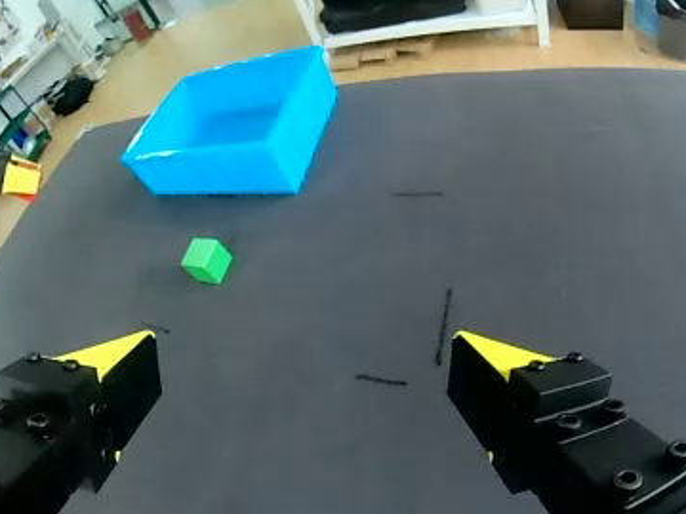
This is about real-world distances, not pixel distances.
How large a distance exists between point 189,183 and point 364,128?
20.6 cm

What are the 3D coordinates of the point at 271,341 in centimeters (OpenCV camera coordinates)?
(-5.6, 6.8, 31.3)

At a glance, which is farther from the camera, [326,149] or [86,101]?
[86,101]

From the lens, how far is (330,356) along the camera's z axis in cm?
29.0

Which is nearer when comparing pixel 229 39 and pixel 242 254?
pixel 242 254

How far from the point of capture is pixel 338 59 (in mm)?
1854

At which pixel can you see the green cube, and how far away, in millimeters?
(206, 257), 347 millimeters

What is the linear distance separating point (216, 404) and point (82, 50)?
473.2 cm

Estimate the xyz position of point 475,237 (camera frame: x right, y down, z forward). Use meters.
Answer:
(0.103, -0.014, 0.304)

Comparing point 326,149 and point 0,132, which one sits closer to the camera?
point 326,149

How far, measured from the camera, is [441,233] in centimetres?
31.6

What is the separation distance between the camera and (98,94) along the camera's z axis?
10.107ft

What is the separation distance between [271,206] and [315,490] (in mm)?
269

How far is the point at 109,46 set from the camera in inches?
141.39

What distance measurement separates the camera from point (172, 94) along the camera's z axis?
47.3 centimetres

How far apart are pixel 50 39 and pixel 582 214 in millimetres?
5009

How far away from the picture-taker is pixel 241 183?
40.2 centimetres

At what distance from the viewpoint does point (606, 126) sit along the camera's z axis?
310 millimetres
